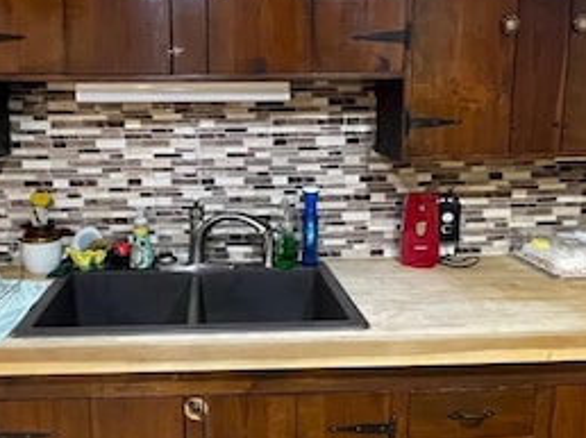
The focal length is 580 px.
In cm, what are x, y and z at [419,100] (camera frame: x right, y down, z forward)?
(35, -35, 171)

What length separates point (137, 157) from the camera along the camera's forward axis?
1902 mm

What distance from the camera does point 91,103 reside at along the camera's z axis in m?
1.82

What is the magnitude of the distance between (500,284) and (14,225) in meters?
1.56

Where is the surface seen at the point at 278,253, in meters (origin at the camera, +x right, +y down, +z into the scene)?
(-0.06, 0.11, 1.97)

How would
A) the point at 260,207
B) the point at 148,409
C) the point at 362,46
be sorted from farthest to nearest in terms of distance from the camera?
the point at 260,207, the point at 362,46, the point at 148,409

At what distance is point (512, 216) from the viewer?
2.13 m

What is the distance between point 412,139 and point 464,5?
399 millimetres

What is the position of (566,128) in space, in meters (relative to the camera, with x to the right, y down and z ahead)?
(0.78, -0.27, 1.79)

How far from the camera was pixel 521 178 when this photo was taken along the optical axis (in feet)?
6.93

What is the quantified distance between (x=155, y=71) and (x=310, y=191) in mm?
671

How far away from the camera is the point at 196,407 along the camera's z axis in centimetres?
142

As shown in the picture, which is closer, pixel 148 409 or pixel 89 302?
pixel 148 409

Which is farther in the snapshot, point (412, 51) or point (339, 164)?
point (339, 164)

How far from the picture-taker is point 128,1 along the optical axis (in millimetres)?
1535

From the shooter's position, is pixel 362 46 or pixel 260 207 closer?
pixel 362 46

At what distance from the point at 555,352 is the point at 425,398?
12.6 inches

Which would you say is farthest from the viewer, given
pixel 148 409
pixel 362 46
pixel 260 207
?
pixel 260 207

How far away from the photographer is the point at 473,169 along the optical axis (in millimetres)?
2072

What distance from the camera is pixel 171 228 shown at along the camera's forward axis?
1960 millimetres

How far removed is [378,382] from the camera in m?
1.47

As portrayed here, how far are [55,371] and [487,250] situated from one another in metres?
1.48

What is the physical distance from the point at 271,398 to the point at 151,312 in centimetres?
63
